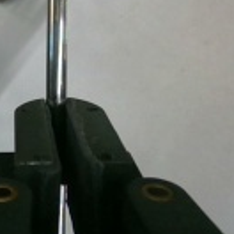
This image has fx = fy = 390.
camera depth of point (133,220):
6.7 centimeters
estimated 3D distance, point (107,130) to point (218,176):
16.1 centimeters
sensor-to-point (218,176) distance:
23.2 centimeters
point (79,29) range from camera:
23.0 centimeters
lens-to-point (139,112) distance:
22.8 centimeters
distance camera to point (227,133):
23.8 centimeters
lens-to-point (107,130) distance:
8.4 centimeters
